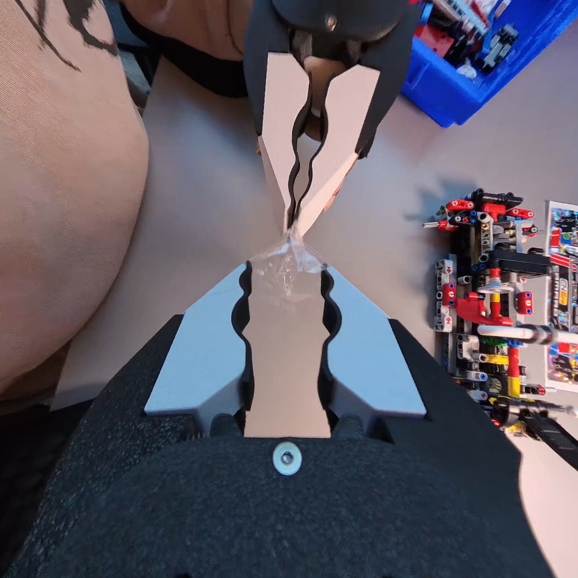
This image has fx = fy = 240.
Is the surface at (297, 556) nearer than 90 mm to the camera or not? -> Yes
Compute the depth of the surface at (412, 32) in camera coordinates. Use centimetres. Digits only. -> 12.5
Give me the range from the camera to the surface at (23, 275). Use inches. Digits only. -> 6.2
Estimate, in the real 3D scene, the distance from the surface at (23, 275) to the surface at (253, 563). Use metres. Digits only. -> 0.210
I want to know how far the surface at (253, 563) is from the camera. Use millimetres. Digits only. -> 38
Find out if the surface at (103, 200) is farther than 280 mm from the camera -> No
